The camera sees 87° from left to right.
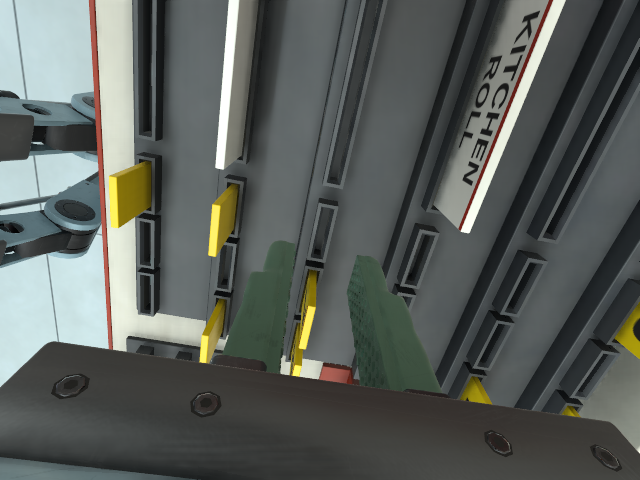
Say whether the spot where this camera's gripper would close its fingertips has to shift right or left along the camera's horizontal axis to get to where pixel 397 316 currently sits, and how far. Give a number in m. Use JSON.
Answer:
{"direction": "right", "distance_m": 0.024}

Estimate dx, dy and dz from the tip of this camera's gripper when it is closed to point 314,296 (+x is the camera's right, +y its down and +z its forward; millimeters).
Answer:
(-4, 24, 65)

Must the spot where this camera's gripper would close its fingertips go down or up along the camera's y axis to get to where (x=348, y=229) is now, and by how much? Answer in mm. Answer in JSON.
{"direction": "up", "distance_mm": 20}

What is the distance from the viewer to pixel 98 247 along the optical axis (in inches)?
46.92

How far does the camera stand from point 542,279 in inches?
9.02

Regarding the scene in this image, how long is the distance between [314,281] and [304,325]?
0.034 metres

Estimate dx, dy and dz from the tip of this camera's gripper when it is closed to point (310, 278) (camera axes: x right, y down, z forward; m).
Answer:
(-0.008, 0.014, 0.085)

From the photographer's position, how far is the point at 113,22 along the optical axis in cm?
22.2

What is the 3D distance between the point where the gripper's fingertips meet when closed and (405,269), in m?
0.096

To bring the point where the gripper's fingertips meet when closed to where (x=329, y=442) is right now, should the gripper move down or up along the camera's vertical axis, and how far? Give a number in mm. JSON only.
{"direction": "down", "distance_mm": 19}

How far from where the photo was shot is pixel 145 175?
0.240 metres

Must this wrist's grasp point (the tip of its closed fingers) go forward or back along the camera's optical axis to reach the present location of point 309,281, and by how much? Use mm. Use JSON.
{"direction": "forward", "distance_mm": 82}

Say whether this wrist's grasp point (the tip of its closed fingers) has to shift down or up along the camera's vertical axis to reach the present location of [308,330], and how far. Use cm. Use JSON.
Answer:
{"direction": "down", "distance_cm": 4.5}

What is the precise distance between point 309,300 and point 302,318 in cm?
2.7

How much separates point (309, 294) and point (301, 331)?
0.025 m

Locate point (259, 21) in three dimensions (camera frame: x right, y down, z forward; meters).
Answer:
(-0.035, -0.126, 0.195)

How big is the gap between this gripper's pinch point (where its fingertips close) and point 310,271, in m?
0.095

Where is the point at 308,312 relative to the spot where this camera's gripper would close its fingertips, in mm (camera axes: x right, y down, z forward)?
(-8, 32, 56)

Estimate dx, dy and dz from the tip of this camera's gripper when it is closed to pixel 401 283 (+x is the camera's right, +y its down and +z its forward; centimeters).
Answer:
(5.5, 1.7, 8.1)

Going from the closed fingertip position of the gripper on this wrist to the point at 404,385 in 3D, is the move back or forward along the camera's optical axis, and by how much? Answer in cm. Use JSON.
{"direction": "back", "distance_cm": 6.9}
